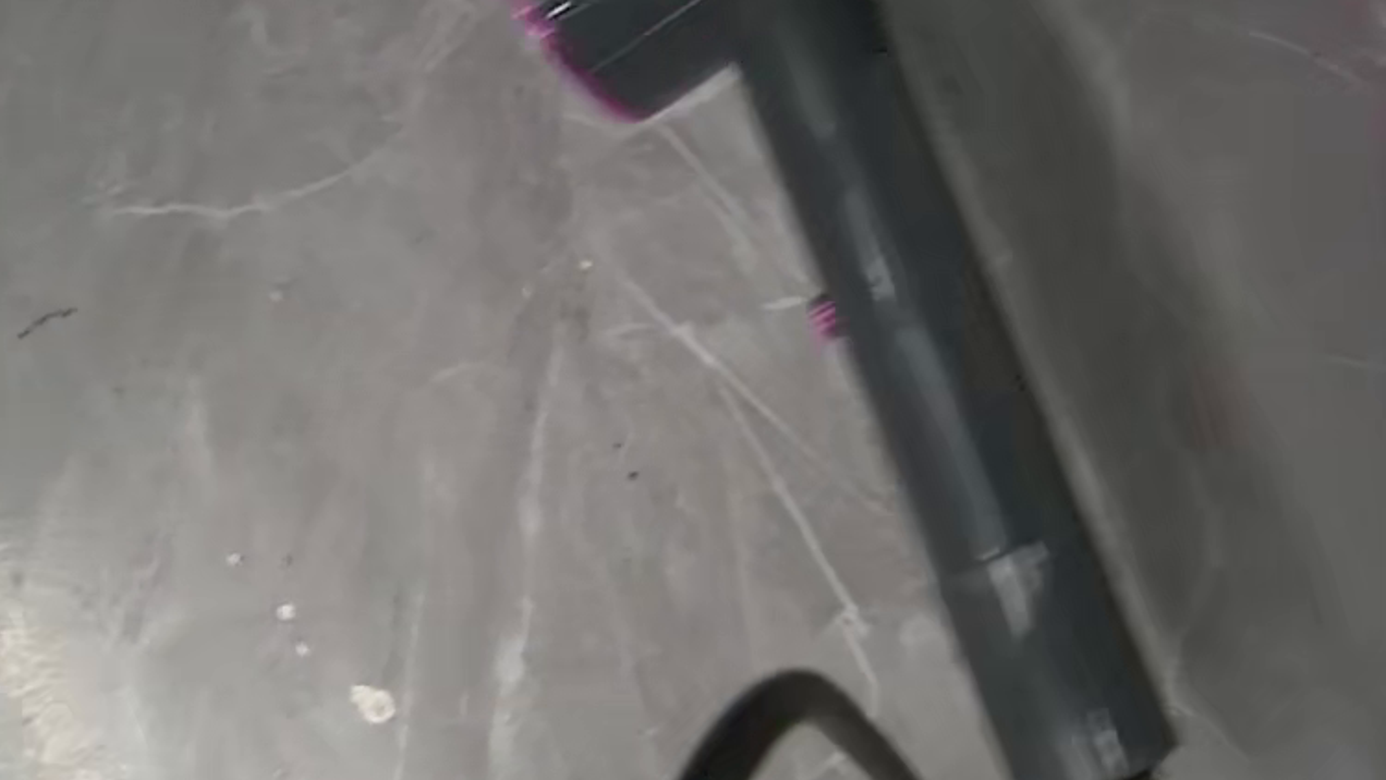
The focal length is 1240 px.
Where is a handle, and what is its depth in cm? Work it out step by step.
Location: (1065, 690)
Opposite edges: (871, 404), (1016, 347)
Size in the image = sqrt((1016 - 871)**2 + (404 - 347)**2) = 156 px
True size ~ 2.8 cm
Distance = focal length * true size / size in the image = 1240 * 2.8 / 156 = 22.3 cm
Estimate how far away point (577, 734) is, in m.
0.355
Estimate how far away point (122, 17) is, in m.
0.406
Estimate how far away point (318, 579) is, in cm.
36.8
